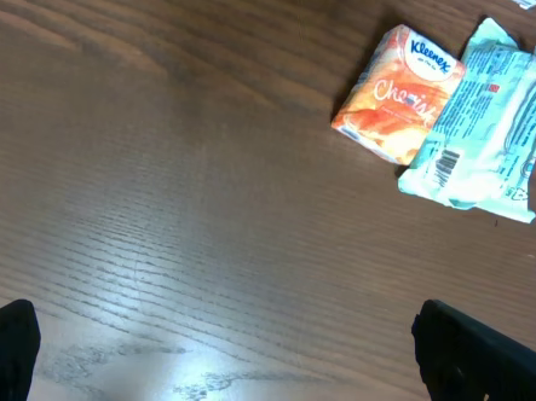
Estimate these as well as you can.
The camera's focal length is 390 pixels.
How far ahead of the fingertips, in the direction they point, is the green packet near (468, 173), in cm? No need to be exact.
around 16 cm
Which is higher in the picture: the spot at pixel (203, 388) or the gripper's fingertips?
the gripper's fingertips
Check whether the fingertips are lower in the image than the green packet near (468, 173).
yep
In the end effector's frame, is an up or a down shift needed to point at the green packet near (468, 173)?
down
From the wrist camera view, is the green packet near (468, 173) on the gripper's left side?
nope
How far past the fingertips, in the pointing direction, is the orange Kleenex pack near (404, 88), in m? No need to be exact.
around 0.17 m
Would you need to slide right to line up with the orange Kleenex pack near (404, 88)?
yep
